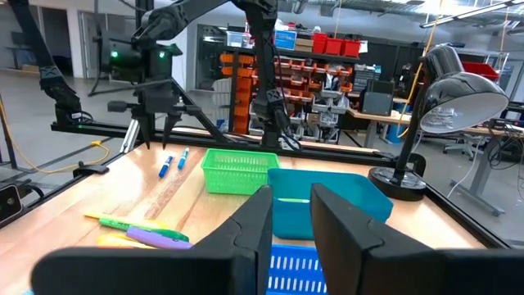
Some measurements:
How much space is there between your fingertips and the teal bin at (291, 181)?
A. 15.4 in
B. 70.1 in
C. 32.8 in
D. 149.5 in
A
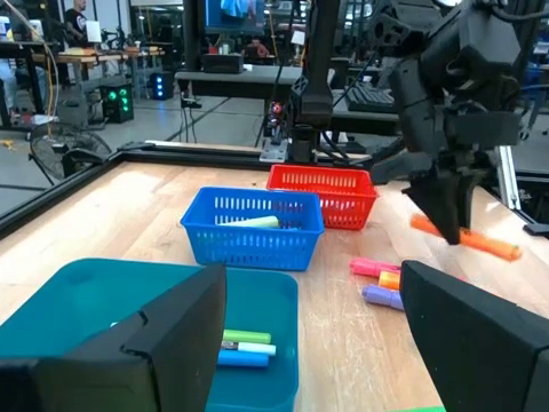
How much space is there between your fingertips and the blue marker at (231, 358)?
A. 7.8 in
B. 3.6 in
A
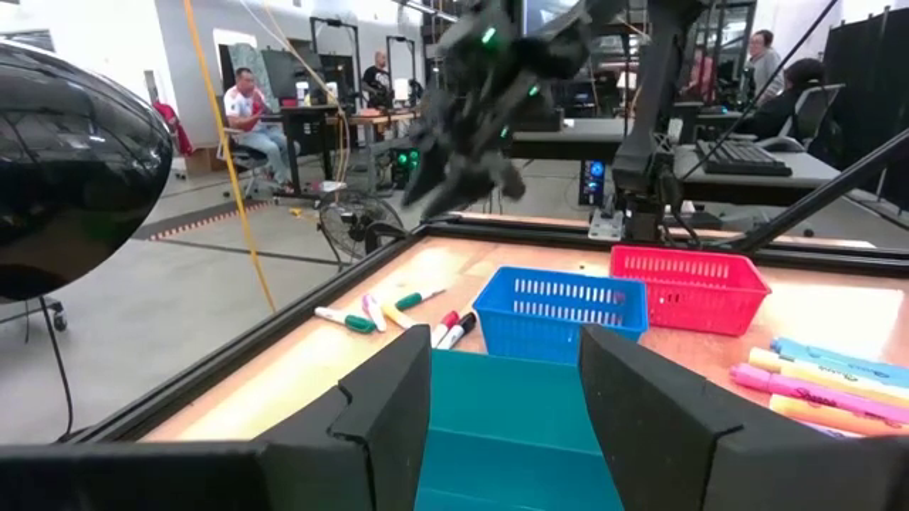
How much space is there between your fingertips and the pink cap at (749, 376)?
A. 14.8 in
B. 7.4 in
A
